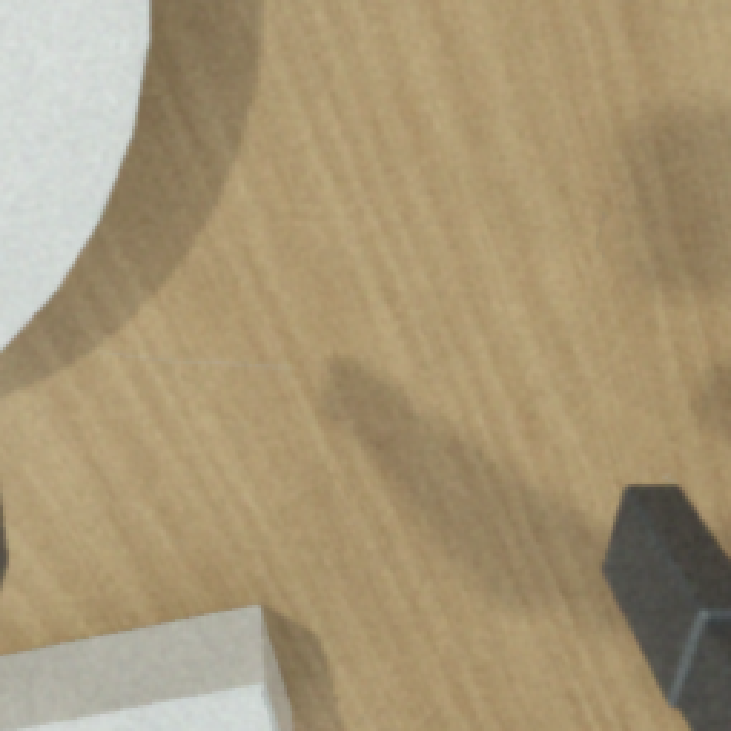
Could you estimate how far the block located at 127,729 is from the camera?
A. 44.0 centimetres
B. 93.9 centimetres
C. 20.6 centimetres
C.

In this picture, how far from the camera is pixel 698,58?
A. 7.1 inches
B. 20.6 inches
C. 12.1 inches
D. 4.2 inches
A.

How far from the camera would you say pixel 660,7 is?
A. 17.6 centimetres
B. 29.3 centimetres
A.

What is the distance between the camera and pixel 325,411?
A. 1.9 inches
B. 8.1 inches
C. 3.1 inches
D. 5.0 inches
B.

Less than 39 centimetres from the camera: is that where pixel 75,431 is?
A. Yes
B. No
A.

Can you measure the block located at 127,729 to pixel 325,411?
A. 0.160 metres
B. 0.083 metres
B.

